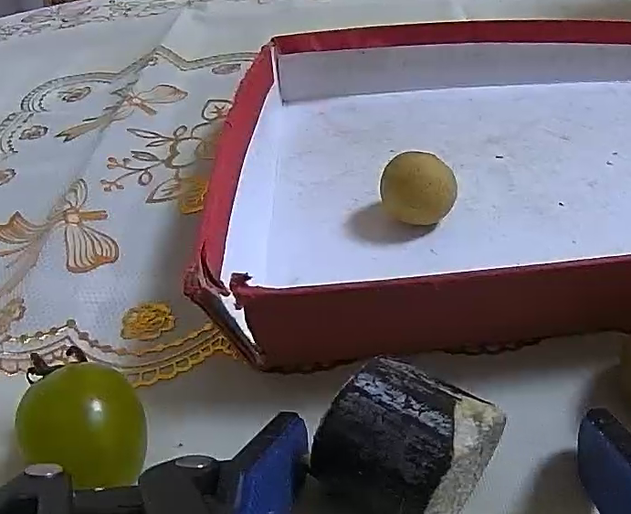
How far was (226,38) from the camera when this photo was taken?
44.3 cm

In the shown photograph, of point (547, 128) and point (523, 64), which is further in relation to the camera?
point (523, 64)

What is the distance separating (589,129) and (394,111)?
0.092 metres

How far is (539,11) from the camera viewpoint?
1.507ft

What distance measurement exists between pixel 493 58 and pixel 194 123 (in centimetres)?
15.5

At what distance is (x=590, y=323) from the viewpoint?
18.1 centimetres

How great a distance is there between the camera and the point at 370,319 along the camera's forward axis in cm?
17.5

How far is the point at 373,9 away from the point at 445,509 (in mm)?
415

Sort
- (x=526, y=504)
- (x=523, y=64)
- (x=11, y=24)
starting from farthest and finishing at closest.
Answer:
(x=11, y=24)
(x=523, y=64)
(x=526, y=504)

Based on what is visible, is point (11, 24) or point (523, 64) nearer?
point (523, 64)

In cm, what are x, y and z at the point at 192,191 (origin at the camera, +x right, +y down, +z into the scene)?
(-5.2, -2.7, 28.1)

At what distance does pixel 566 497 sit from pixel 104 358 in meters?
0.140

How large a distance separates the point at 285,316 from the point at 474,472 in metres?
0.062

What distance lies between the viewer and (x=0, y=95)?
42.0 centimetres

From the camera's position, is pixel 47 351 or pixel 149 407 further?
pixel 47 351

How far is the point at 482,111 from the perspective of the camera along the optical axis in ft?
1.025

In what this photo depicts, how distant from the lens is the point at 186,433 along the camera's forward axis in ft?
0.581

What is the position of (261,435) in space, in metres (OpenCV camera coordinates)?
(-0.011, 0.034, 0.128)

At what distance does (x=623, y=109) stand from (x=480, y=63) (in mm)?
75

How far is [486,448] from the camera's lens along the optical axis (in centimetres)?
13.5

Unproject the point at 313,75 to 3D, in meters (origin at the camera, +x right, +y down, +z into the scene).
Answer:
(-0.003, -0.089, 0.331)

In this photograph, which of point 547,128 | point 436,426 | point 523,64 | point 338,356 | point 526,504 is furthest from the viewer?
point 523,64

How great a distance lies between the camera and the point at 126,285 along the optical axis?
9.19 inches
